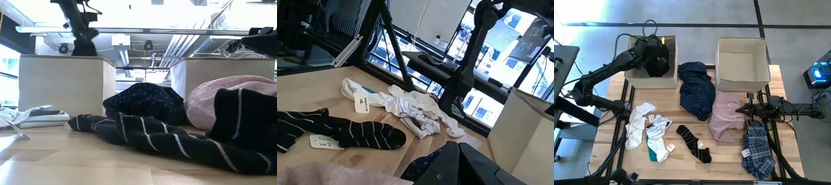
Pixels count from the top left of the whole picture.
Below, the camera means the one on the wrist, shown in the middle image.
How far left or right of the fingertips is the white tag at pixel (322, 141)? left: 20.5 cm
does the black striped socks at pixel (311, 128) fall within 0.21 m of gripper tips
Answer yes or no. no
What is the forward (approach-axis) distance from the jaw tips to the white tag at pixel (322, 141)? approx. 19.9 cm
